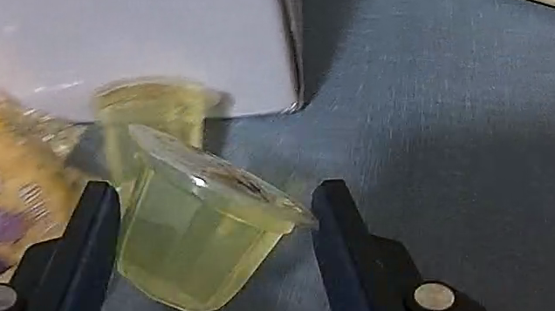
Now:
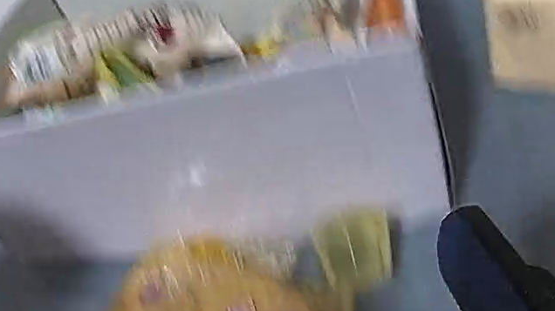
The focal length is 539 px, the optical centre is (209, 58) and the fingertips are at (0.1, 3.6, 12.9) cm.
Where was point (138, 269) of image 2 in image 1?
out of view
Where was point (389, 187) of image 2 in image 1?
[216, 63]
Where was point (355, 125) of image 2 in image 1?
out of view
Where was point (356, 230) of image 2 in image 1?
[154, 110]
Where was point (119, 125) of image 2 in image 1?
out of view
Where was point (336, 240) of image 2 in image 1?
[125, 119]
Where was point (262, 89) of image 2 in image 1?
out of view
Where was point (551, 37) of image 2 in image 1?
out of view
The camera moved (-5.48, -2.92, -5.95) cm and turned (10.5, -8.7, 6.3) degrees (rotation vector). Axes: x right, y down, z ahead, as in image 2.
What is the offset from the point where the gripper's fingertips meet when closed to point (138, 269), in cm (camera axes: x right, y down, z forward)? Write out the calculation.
Same point in image 1: out of view, so can't triangulate
Depth ≈ 27.7 cm
Right of the camera ≈ -3.9 cm
Down from the camera ≈ 11.6 cm
Offset = (right, down, depth) - fingertips = (-3.9, 11.6, 27.7) - (0.1, 3.6, 12.9) = (-4.0, 8.0, 14.8) cm
Between the fingers? no
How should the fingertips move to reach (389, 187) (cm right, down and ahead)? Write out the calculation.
Same point in image 1: (216, 63)
Lens distortion: too large to triangulate
Depth ≈ 23.7 cm
Right of the camera ≈ 8.4 cm
Down from the camera ≈ 6.1 cm
Offset = (right, down, depth) - fingertips = (8.4, 6.1, 23.7) - (0.1, 3.6, 12.9) = (8.3, 2.5, 10.8) cm
Between the fingers? no
